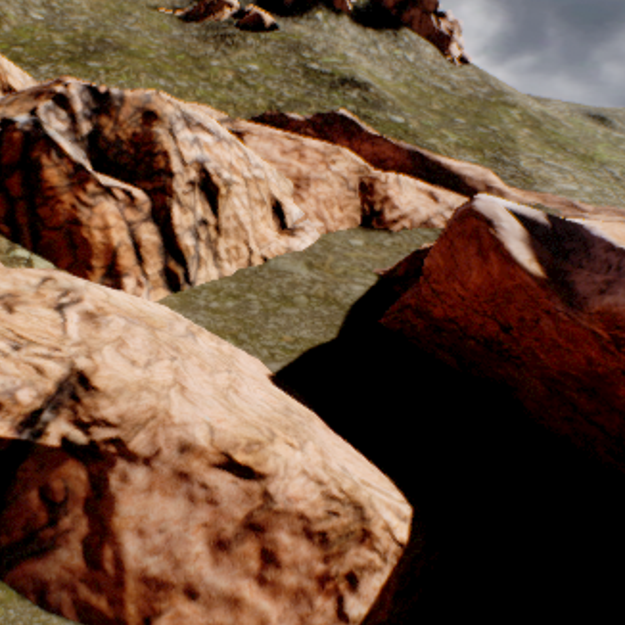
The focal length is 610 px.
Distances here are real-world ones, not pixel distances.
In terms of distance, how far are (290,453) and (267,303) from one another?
1050 cm

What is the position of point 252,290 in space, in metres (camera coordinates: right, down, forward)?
(-2.41, -0.84, 23.27)

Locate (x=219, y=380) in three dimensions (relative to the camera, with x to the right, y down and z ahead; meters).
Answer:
(-2.30, 1.64, 14.54)

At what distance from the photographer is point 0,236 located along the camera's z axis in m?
19.5

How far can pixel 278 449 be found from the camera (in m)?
12.6

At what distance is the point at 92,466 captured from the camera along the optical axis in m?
11.4

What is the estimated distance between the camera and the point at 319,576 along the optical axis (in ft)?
37.9

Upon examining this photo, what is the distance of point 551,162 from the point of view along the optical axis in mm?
45612

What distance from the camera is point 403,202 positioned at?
32.2 m

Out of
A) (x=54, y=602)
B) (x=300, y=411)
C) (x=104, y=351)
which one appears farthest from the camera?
(x=300, y=411)

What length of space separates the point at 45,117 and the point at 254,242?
9.28m

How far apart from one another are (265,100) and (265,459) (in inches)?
1603

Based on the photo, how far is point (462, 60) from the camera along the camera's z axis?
2757 inches

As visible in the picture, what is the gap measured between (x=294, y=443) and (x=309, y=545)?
2.15 meters

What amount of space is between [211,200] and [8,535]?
1552cm

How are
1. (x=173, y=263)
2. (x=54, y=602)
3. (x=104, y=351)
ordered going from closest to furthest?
(x=54, y=602)
(x=104, y=351)
(x=173, y=263)

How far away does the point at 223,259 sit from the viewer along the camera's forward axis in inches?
945

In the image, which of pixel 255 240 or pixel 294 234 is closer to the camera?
pixel 255 240

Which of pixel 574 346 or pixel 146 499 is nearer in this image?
pixel 146 499

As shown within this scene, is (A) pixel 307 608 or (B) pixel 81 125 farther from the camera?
(B) pixel 81 125

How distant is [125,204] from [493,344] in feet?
42.6

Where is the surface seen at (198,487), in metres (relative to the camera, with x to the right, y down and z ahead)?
(-2.27, 3.42, 11.69)

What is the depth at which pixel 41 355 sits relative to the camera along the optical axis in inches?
479
